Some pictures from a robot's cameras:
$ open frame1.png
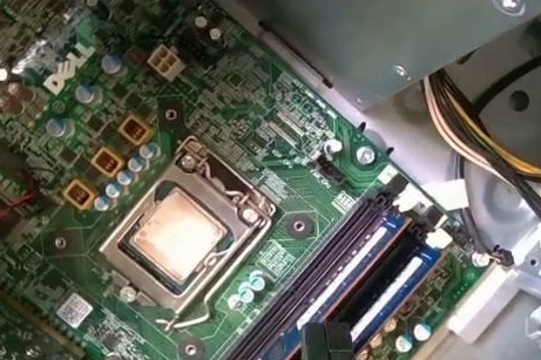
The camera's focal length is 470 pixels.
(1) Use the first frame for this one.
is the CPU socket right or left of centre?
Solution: Left
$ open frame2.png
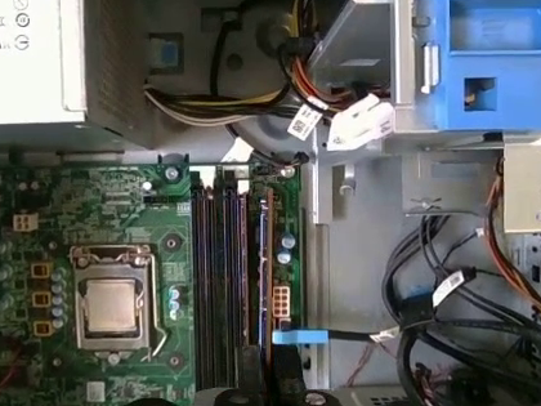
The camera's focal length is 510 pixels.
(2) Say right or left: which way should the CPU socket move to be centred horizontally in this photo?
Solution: Right
